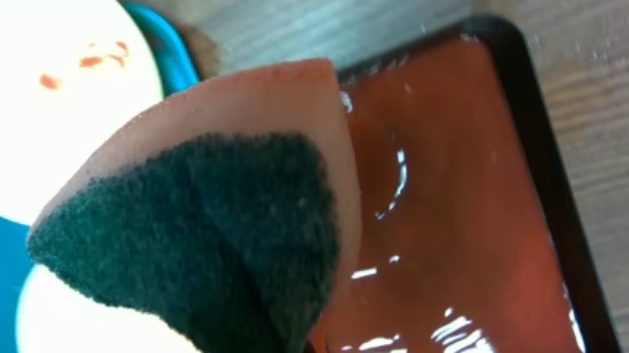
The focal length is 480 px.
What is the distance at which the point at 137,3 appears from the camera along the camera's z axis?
32.1 centimetres

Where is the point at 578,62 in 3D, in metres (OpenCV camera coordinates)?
(0.163, -0.071, 0.315)

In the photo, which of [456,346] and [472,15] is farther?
[456,346]

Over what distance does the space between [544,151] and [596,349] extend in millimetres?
142

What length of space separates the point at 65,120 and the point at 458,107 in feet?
0.89

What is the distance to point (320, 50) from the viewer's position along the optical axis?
1.056ft

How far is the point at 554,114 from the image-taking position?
32.1cm

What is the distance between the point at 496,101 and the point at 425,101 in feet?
0.14

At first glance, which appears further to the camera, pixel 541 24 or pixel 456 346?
pixel 456 346

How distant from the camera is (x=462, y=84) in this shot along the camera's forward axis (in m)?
0.32

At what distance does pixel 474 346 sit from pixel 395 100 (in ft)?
0.60

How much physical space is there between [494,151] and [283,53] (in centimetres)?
15.4

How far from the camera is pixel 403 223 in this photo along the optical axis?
0.34 metres

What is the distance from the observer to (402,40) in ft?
1.04

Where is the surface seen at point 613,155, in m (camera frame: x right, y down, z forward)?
(0.189, -0.013, 0.324)

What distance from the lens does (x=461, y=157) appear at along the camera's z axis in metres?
0.33

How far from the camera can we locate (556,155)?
30.2 centimetres

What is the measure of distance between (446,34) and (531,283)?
0.18 metres

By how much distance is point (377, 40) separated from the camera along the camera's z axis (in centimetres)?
31.8

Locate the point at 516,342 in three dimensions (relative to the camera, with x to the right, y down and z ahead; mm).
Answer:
(140, 116, 348)
